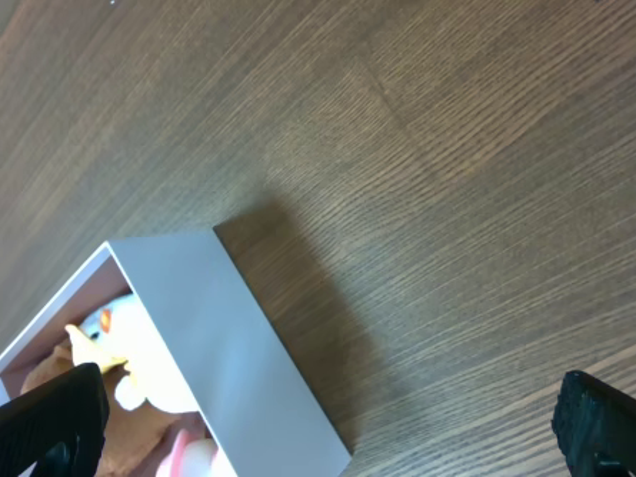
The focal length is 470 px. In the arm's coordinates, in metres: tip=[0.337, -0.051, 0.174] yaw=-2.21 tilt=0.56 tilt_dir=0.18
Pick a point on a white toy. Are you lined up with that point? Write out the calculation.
White toy: at (116, 339)
Spot straight below the gripper: (476, 262)
Gap right in the picture ≈ -0.222 m
Gap up in the picture ≈ -0.058 m
Picture right, in the arm's axes = (cos(yaw), sin(yaw)) = (cos(-2.21), sin(-2.21)) = (-0.597, -0.803)
Picture up, in the arm's axes = (-sin(yaw), cos(yaw)) = (0.803, -0.597)
Move = gap right * picture right + gap up * picture up = -0.222 * (-0.597, -0.803) + (-0.058) * (0.803, -0.597) = (0.086, 0.213) m
New position = tip + move = (0.337, -0.051) + (0.086, 0.213) = (0.423, 0.162) m
Distance to move = sqrt(0.086^2 + 0.213^2) = 0.230 m
Lined up (within 0.02 m)? 0.230 >= 0.02, so no
